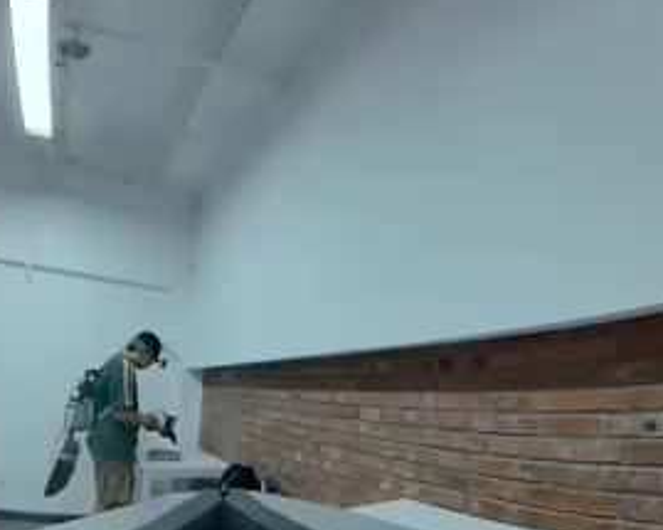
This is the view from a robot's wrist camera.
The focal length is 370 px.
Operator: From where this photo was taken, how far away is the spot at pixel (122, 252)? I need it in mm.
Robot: about 2861mm
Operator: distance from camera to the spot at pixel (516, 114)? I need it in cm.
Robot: about 98.7cm
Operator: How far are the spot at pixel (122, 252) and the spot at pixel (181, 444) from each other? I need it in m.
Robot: about 1.728m
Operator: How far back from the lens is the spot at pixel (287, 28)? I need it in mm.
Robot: about 1938mm
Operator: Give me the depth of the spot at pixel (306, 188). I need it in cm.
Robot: about 182.3cm
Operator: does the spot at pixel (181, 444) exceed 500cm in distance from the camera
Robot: no
